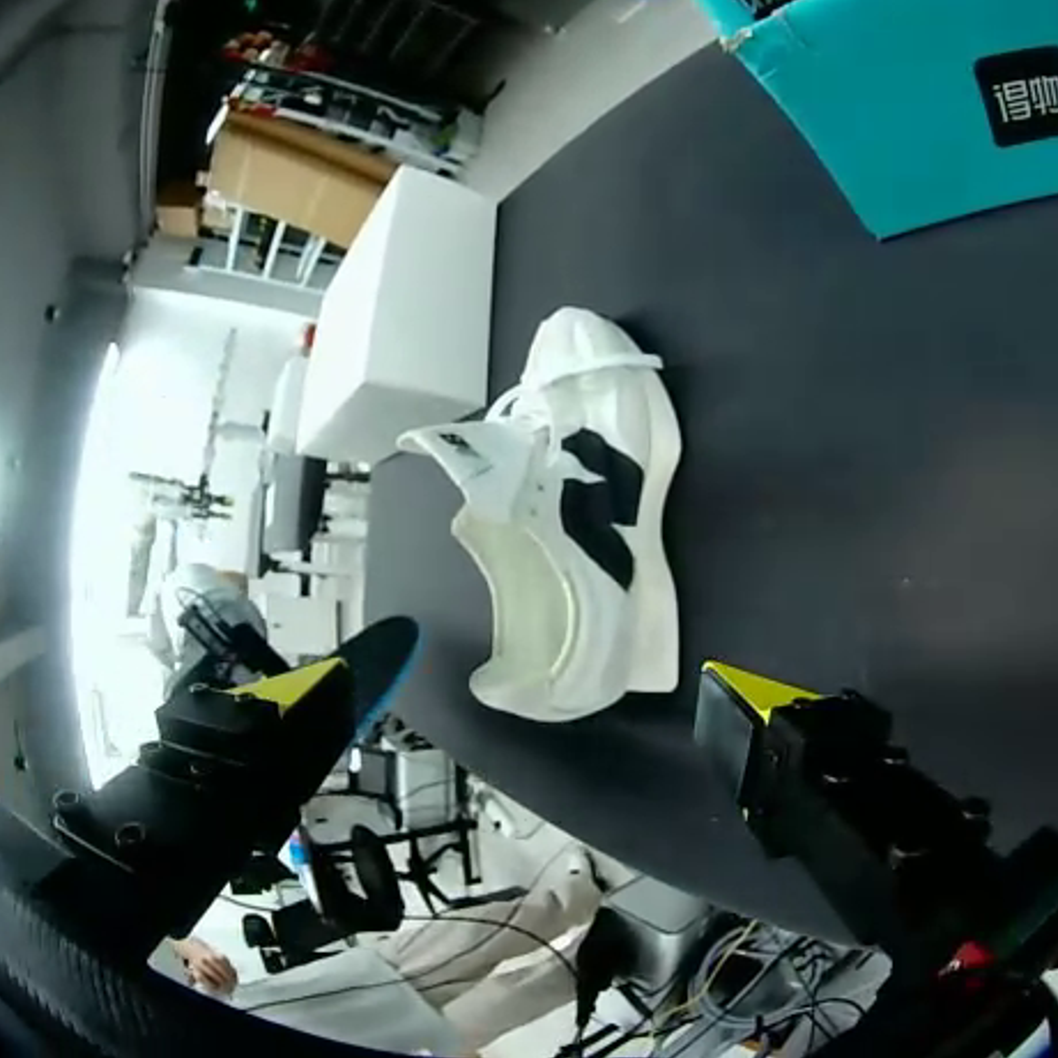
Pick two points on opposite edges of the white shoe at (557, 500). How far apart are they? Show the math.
Actual size ≈ 21.1 cm
Edges: (522, 380), (616, 700)
Size in pixels = √((616 - 522)² + (700 - 380)²) = 334 px
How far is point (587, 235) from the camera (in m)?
0.411
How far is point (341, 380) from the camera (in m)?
0.515
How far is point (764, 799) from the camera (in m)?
0.068
